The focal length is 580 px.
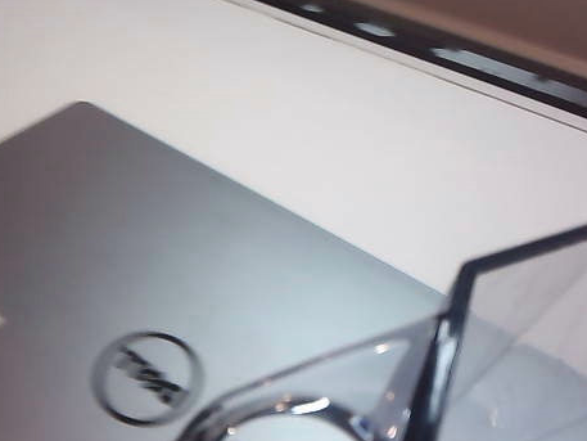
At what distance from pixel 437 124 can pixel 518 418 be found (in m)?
0.216

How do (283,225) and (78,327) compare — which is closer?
(78,327)

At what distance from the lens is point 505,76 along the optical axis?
451mm

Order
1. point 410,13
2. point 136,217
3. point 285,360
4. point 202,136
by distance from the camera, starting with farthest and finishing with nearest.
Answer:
point 410,13 → point 202,136 → point 136,217 → point 285,360

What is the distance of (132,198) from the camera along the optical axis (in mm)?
289

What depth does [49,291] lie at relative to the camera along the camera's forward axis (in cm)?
24.4

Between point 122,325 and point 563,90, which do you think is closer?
point 122,325

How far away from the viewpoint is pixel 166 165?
1.017ft

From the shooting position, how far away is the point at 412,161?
0.365 meters

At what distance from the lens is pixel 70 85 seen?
1.289ft

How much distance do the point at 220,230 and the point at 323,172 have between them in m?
0.094

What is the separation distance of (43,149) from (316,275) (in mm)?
165

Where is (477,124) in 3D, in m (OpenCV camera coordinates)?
(0.122, -0.064, 0.401)

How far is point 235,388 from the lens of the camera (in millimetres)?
221

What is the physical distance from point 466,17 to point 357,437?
0.406 meters

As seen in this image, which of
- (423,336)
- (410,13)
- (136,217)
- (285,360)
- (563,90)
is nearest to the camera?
(285,360)

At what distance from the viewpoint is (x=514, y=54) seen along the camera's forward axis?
18.76 inches

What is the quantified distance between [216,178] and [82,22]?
0.775ft

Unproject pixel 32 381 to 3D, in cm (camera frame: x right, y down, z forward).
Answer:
(-9.9, 6.1, 21.4)

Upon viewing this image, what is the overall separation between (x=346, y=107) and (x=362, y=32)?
112 mm

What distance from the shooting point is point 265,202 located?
296 mm

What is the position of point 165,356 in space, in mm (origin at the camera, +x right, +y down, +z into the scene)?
(-51, 54, 227)

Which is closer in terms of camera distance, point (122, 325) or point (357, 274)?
point (122, 325)
